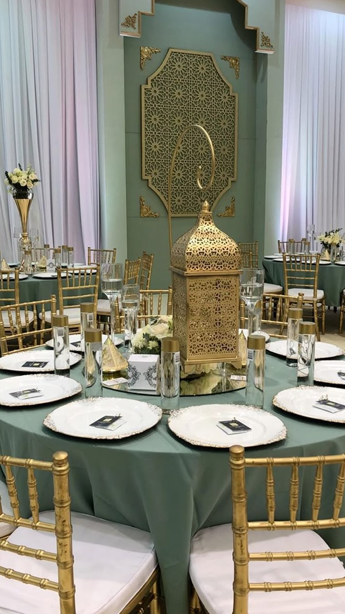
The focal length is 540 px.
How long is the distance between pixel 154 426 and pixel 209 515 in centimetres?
29

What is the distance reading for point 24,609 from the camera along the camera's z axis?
1.20 meters

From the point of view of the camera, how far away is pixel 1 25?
642 centimetres

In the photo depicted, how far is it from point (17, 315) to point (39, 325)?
81.8 inches

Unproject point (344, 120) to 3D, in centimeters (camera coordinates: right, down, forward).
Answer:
(280, -304, 876)

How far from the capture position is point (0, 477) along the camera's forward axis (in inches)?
72.5

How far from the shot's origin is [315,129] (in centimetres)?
861

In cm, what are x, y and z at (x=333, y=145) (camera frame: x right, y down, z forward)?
(261, -262, 875)

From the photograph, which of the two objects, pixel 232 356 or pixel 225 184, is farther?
pixel 225 184

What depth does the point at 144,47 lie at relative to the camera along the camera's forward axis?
23.0 feet

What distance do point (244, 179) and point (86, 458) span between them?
6925 mm

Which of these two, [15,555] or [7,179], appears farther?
[7,179]

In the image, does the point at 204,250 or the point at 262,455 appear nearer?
the point at 262,455

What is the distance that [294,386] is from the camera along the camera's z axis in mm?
1896

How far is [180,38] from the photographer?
7.19 m

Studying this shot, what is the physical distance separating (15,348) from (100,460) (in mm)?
4189

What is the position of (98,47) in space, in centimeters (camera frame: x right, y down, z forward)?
(-94, -330, 688)

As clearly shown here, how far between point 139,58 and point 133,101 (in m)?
0.55

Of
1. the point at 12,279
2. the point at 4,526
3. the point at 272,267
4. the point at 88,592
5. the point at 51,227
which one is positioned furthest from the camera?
the point at 51,227

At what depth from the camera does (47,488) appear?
1586 mm

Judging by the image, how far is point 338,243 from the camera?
19.0ft

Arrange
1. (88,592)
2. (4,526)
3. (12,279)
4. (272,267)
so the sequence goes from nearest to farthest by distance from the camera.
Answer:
(88,592)
(4,526)
(12,279)
(272,267)

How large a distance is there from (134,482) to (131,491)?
4 centimetres
